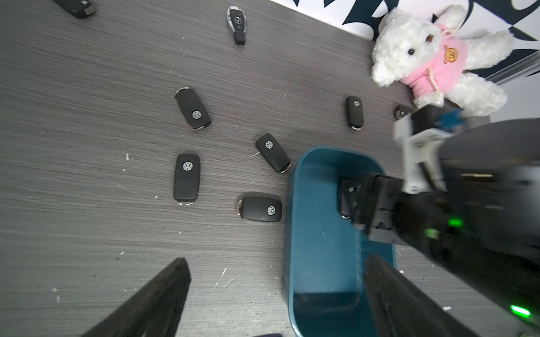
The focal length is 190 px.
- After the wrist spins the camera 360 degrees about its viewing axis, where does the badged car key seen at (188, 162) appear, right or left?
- Left.
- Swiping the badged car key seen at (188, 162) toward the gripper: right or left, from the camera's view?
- Right.
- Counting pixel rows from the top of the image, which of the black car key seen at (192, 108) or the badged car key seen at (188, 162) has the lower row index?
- The black car key.
